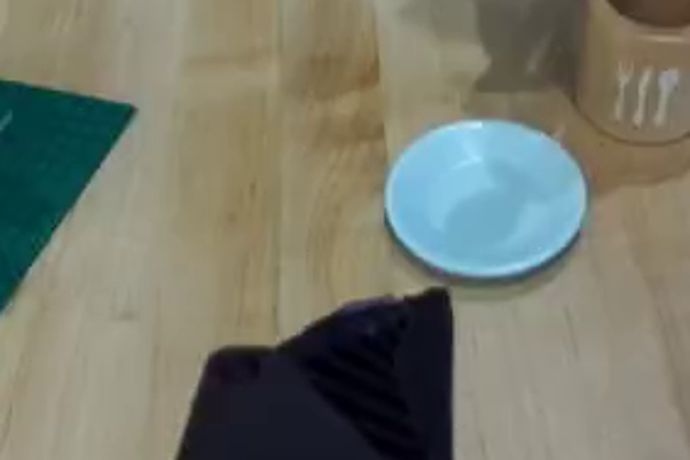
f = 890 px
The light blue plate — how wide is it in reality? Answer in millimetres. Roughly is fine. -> 79 millimeters
